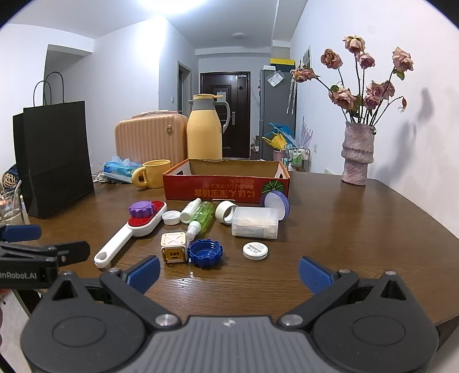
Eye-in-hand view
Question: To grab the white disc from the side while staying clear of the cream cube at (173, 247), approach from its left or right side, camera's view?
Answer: Right.

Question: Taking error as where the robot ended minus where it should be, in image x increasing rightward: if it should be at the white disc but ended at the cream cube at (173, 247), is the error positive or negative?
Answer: Negative.

